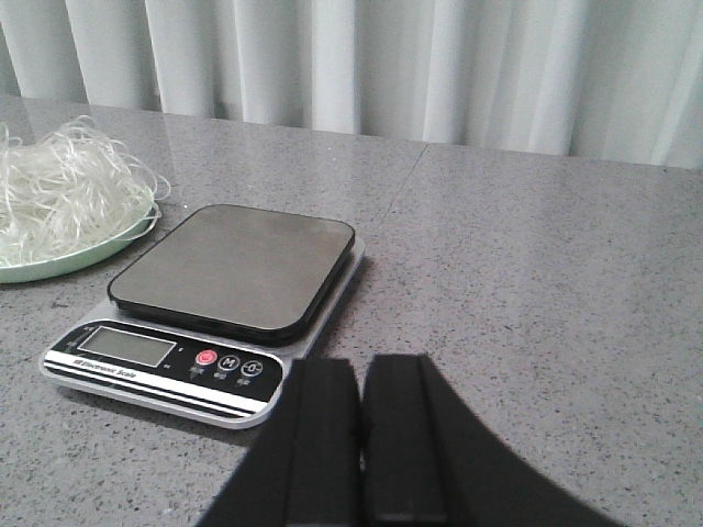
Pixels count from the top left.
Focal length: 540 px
Q: Camera distance of the spot at 452,459, in inches?
A: 2.9 inches
Q: How far away does the spot at 598,456 sit from the point where this was shot, in inches?
A: 11.1 inches
Q: Who's closer to the camera, the spot at 587,403 or the spot at 360,146?
A: the spot at 587,403
